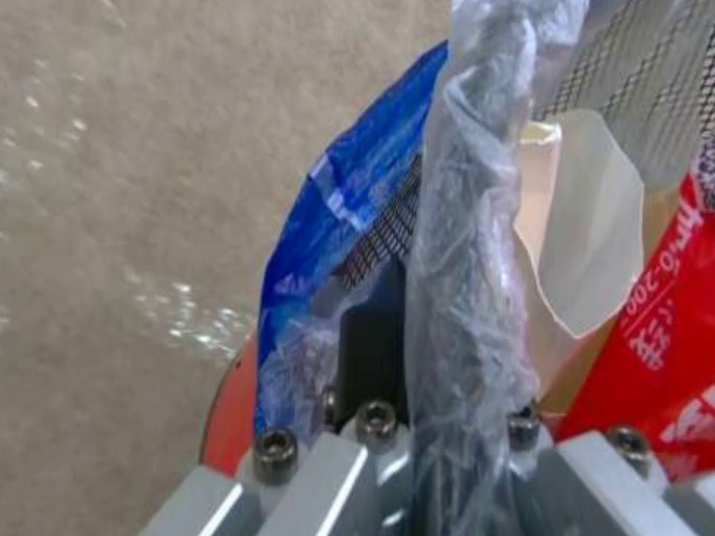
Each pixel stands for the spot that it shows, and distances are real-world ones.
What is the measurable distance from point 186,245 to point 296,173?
119 millimetres

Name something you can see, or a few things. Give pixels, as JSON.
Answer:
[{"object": "blue wrapper", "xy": [348, 204]}]

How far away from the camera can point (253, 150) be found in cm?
45.5

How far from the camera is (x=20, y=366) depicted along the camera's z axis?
0.32 m

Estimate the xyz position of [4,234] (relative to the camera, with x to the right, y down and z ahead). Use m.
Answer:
(-0.236, -0.017, 0.338)

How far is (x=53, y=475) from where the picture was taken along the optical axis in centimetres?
31.2

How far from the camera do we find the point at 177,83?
1.434 ft

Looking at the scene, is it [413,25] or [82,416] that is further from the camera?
[413,25]

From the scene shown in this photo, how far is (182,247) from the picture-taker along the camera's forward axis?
39.7cm

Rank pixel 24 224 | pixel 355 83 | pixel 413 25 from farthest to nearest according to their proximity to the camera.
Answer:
1. pixel 413 25
2. pixel 355 83
3. pixel 24 224

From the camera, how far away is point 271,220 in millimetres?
445

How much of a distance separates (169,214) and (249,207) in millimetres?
67

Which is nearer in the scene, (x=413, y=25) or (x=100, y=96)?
(x=100, y=96)

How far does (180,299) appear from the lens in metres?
0.39

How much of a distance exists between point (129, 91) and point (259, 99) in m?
0.11

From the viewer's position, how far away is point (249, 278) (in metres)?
0.42

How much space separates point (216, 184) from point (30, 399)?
0.18 metres

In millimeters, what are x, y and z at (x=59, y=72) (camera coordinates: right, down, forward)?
(-226, -112, 388)
